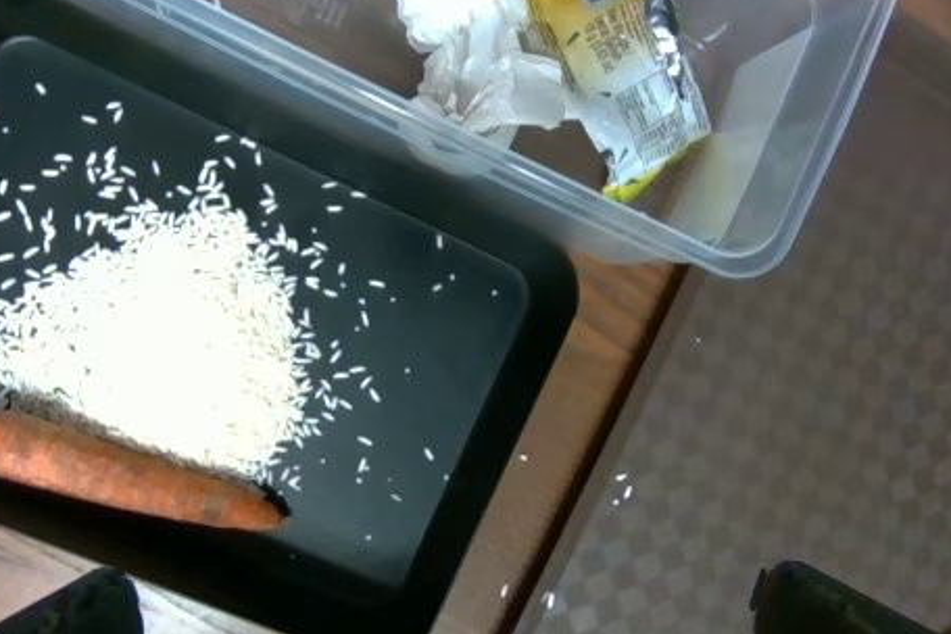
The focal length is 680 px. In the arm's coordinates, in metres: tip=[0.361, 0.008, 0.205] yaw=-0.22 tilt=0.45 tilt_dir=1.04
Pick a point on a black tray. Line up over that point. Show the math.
Black tray: pixel (343, 580)
Going straight down, the gripper lands at: (368, 423)
Error right in the picture ≈ -0.011 m
Error up in the picture ≈ -0.071 m
Picture right, in the arm's axes = (cos(yaw), sin(yaw)) = (cos(-0.22), sin(-0.22)) = (0.976, -0.218)
Picture up, in the arm's axes = (-sin(yaw), cos(yaw)) = (0.218, 0.976)
Move = error right * picture right + error up * picture up = -0.011 * (0.976, -0.218) + (-0.071) * (0.218, 0.976) = (-0.026, -0.067) m
Target = tip + move = (0.361, 0.008) + (-0.026, -0.067) = (0.335, -0.059) m
Distance to move = sqrt((-0.026)^2 + (-0.067)^2) = 0.072 m
Lined up before the move (within 0.02 m)? 0.072 >= 0.02, so no
